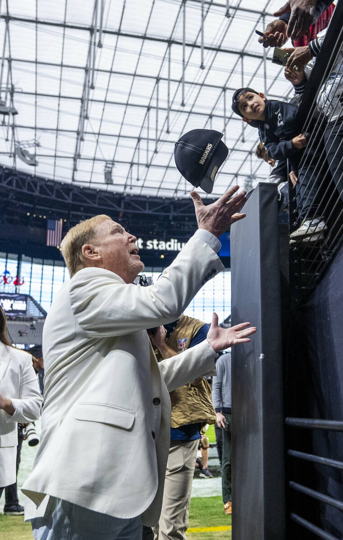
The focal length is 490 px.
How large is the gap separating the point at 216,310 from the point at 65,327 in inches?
1340

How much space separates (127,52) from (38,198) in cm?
1349

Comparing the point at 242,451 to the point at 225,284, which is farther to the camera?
the point at 225,284

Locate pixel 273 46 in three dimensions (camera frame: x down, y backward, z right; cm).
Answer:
(-157, -342, 72)

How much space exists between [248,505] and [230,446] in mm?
3133

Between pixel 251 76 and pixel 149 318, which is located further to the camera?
pixel 251 76

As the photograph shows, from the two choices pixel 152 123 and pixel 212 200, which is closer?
pixel 152 123

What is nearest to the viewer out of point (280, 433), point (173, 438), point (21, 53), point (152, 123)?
point (280, 433)

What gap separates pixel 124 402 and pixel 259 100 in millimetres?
2320

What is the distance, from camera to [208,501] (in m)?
5.41

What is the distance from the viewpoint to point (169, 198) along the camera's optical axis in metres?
29.5

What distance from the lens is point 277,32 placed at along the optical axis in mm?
3289

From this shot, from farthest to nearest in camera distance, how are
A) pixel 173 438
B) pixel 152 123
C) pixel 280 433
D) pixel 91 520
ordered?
1. pixel 152 123
2. pixel 173 438
3. pixel 280 433
4. pixel 91 520

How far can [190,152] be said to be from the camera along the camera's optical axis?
2084 mm

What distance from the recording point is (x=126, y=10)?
600 inches

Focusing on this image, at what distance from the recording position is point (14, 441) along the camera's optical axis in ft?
10.3

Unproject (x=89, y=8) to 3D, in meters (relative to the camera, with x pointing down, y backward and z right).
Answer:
(-8.13, -15.14, -2.56)

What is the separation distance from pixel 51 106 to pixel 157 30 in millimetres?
6237

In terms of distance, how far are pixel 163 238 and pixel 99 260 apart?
95.2 ft

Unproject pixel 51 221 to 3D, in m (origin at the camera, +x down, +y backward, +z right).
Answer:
(-2.84, -28.34, -6.96)

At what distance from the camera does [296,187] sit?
8.70 ft

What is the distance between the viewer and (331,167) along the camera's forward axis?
7.36 feet

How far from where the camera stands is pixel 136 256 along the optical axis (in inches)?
73.2
